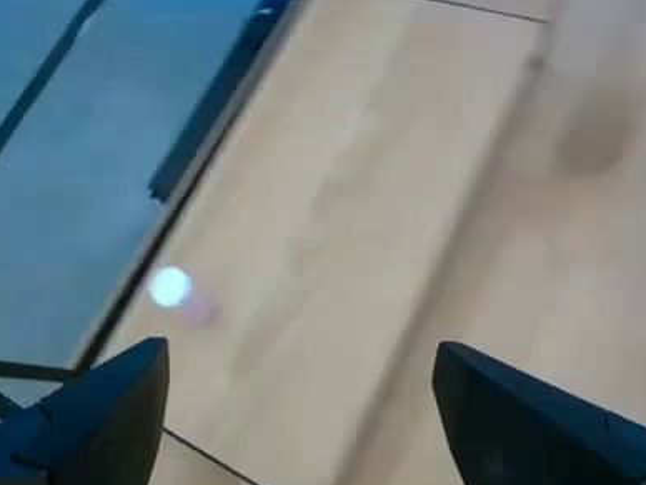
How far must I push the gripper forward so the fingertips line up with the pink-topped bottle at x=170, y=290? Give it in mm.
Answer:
232 millimetres
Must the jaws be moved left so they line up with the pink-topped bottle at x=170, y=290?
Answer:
yes
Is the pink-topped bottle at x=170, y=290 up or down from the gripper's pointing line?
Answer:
down
